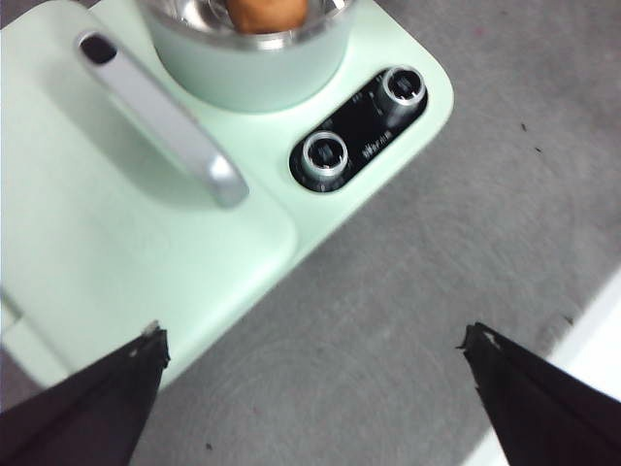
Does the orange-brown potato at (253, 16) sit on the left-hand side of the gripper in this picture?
yes

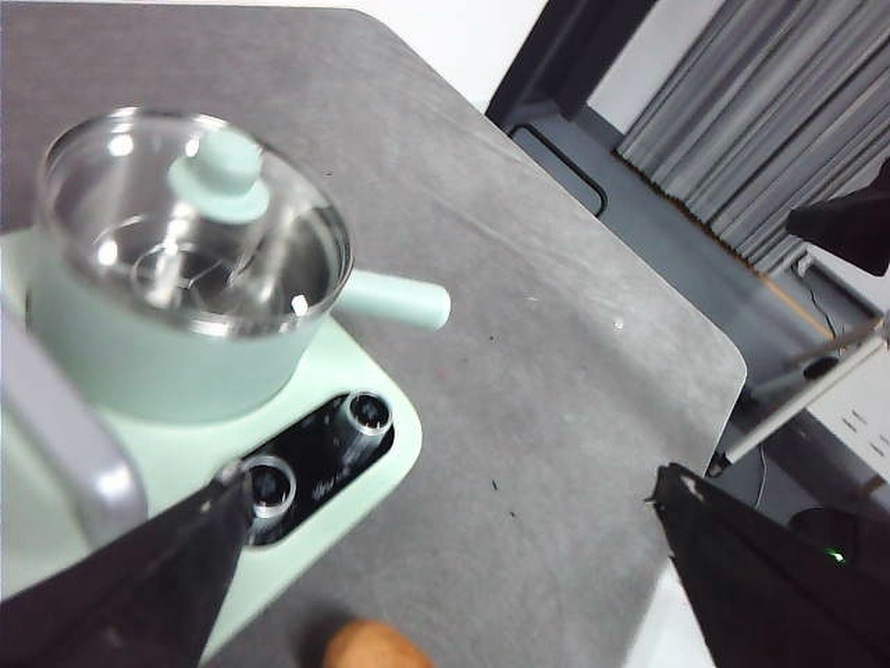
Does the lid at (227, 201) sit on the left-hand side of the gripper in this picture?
yes

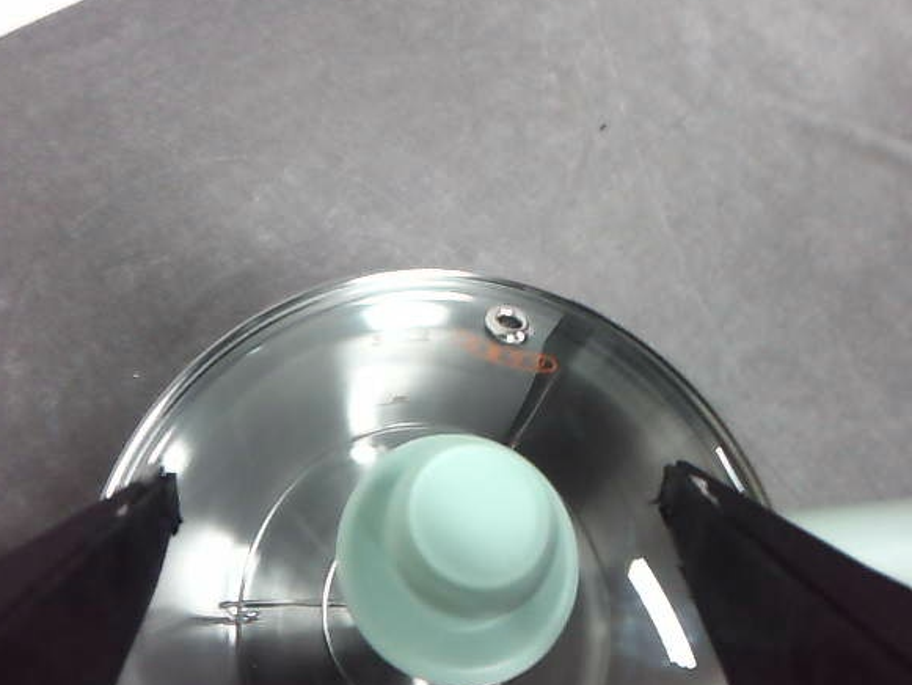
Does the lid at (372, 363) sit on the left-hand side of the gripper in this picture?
yes

